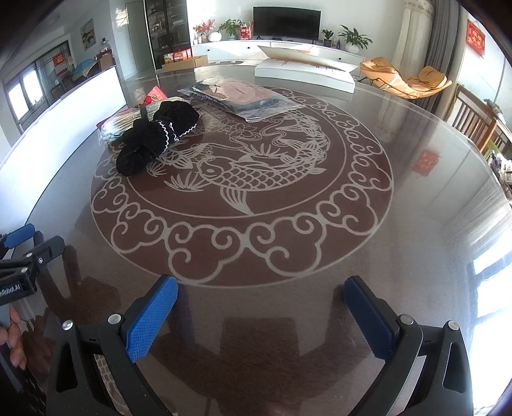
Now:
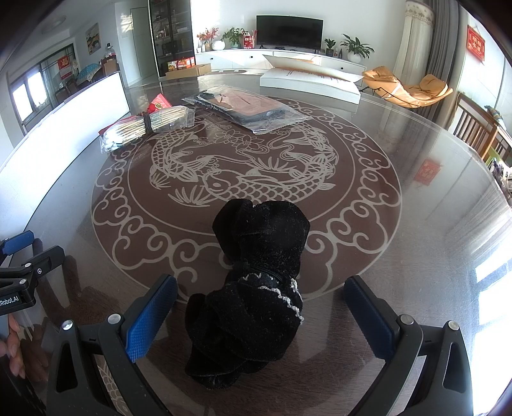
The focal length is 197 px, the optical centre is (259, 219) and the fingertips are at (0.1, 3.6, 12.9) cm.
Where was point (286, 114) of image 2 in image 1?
[279, 102]
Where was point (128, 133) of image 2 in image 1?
[125, 125]
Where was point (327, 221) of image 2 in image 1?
[317, 203]
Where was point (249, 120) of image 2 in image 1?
[242, 109]
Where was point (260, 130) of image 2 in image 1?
[253, 118]
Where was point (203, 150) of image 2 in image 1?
[197, 138]
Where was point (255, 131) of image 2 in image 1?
[248, 119]
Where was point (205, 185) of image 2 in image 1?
[200, 171]
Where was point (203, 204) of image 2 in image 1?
[197, 189]
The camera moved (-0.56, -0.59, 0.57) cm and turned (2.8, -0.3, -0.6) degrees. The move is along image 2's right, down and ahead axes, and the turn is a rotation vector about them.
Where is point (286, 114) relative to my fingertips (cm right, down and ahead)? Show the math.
Same point in image 1: (279, 102)
Lens distortion: too large to triangulate
Depth ~ 23.2 cm
Right of the camera ~ 3.5 cm
Down from the camera ~ -13.9 cm
From the fingertips = (right, down, depth) - fingertips = (3.5, -13.9, 23.2) - (0.1, 3.6, 12.9) = (3.4, -17.5, 10.3) cm
Between the fingers? no
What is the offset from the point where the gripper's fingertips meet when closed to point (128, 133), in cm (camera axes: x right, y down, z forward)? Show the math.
Same point in image 1: (125, 125)
Lens distortion: too large to triangulate
Depth ~ 19.7 cm
Right of the camera ~ -17.1 cm
Down from the camera ~ -11.2 cm
From the fingertips = (right, down, depth) - fingertips = (-17.1, -11.2, 19.7) - (0.1, 3.6, 12.9) = (-17.2, -14.8, 6.8) cm
Between the fingers? no
